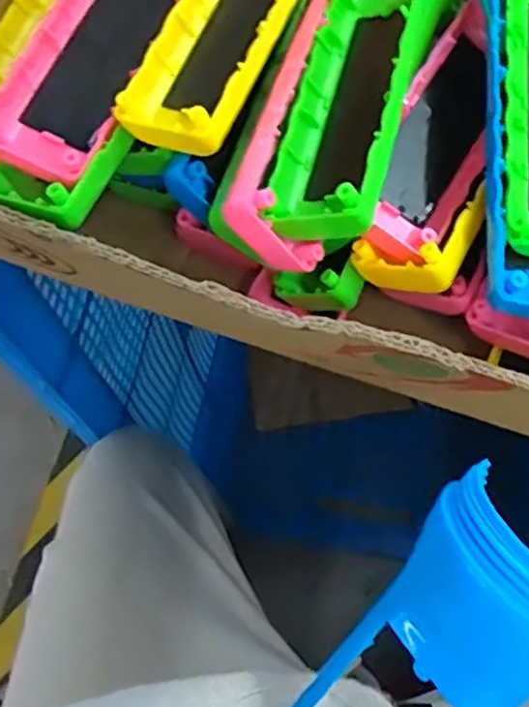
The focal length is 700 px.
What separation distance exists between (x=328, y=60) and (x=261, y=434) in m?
0.859

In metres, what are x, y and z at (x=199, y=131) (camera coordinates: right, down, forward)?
(-0.022, -0.076, 0.239)

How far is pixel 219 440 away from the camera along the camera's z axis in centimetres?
111.2

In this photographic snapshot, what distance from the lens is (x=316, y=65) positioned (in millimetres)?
269

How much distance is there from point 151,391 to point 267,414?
11.96 inches

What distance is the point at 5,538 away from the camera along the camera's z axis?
1197mm

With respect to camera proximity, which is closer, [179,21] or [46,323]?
[179,21]

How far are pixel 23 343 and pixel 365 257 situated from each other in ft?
1.116

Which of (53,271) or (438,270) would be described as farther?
(53,271)

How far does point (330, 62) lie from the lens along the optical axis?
10.77 inches

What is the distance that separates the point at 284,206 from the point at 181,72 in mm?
76

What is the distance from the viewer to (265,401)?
108.9 centimetres

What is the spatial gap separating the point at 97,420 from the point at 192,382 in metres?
0.376

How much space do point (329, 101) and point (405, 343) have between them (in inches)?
4.26

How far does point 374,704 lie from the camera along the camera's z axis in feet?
0.728

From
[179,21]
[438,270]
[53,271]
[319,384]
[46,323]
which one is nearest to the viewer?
[438,270]

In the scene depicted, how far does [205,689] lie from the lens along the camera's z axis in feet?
0.800

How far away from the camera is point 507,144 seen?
241 mm

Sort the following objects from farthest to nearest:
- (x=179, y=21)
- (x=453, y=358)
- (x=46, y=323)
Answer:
(x=46, y=323)
(x=179, y=21)
(x=453, y=358)

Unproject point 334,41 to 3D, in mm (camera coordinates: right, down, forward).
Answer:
(28, -128, 277)

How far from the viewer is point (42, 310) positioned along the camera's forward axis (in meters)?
0.534

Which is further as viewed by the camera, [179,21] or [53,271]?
[53,271]

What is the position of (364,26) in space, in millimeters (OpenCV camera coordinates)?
(42, -137, 283)
